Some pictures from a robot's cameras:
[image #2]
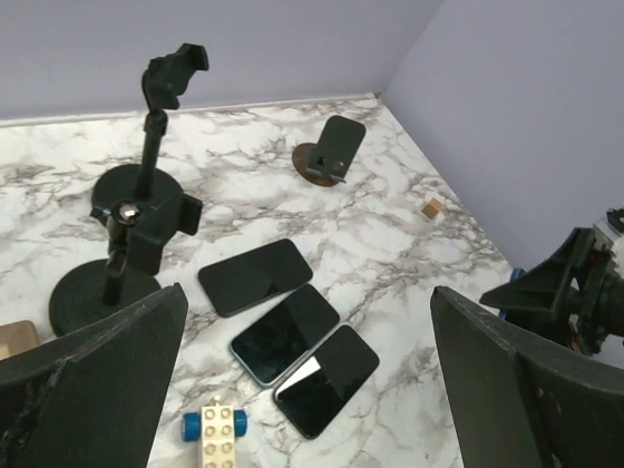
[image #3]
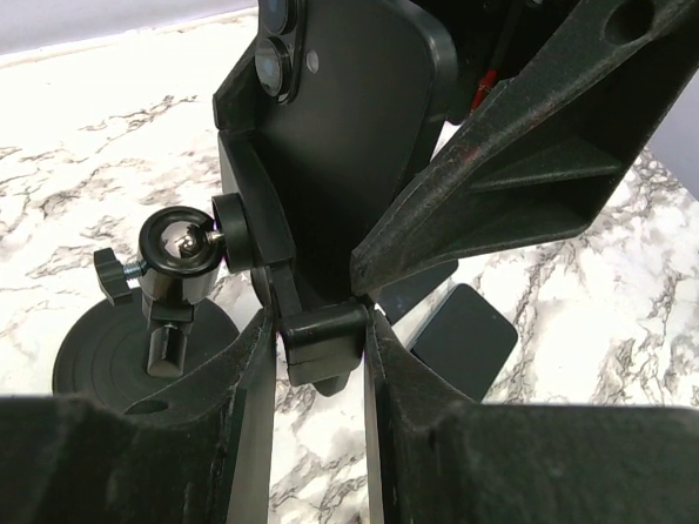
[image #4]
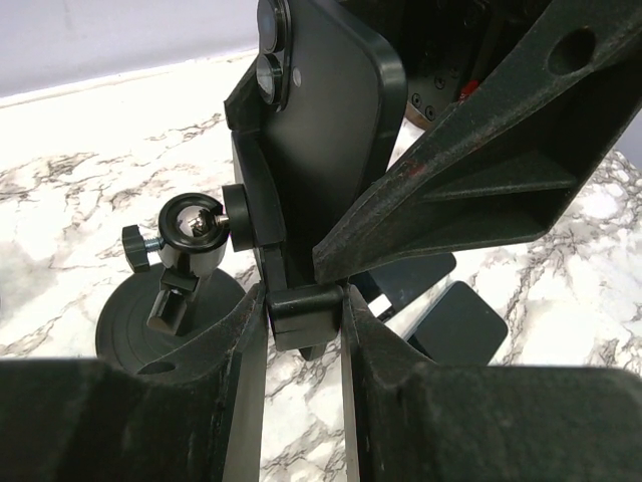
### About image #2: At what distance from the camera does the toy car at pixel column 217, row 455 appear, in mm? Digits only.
411

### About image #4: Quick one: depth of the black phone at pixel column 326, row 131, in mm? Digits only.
110

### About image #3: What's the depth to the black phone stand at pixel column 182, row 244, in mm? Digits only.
151

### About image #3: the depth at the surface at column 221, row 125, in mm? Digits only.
153

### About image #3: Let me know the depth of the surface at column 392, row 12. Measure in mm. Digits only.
91

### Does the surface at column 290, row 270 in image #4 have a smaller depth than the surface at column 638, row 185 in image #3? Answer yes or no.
yes

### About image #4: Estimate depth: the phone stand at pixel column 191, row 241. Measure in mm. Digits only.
155

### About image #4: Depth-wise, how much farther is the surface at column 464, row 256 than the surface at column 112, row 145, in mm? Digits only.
65

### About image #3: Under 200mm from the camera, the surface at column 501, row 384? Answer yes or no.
no

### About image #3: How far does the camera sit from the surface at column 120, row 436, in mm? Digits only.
41

